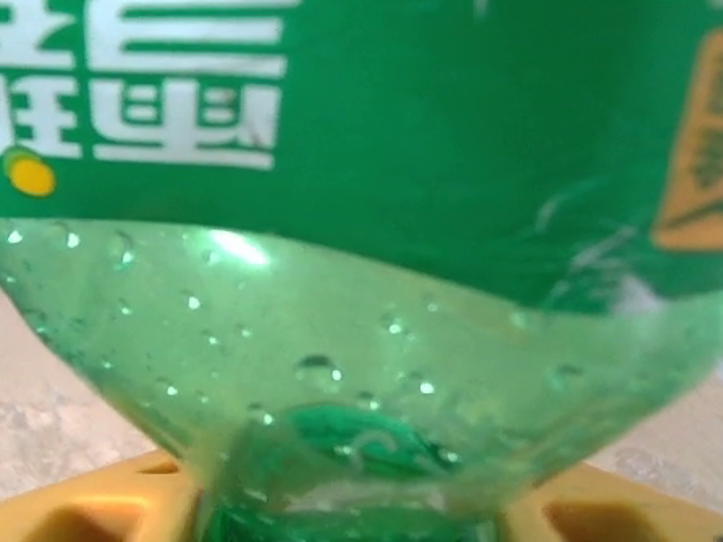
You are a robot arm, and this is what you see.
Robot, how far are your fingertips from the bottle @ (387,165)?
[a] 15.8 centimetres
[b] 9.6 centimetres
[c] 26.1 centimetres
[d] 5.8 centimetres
d
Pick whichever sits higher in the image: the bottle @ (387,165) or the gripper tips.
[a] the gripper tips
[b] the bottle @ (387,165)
b
